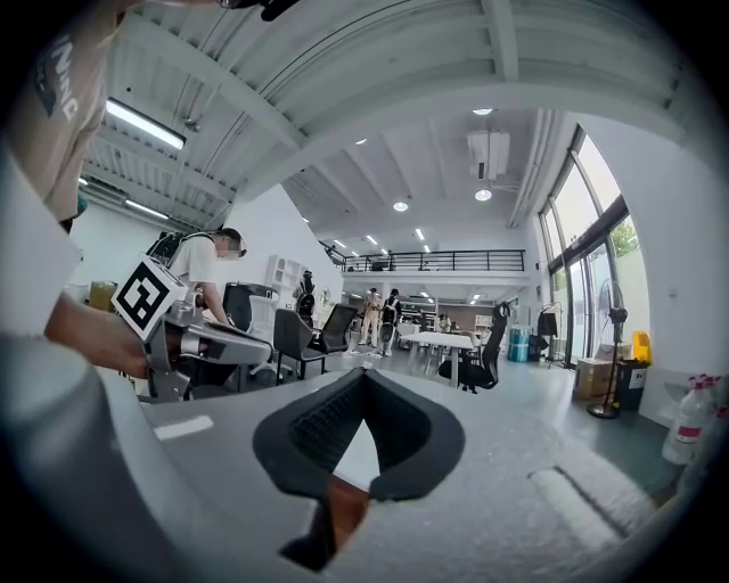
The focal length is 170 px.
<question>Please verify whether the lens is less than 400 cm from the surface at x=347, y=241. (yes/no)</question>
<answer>no</answer>
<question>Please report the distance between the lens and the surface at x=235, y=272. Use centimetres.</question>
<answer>266.5 cm</answer>
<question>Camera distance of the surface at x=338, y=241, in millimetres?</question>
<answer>7914 mm</answer>
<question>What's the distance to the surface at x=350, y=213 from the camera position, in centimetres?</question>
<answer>768.0 cm</answer>
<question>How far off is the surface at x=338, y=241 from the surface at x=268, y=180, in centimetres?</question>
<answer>618.7 cm</answer>
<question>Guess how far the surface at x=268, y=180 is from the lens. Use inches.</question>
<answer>69.9 in</answer>
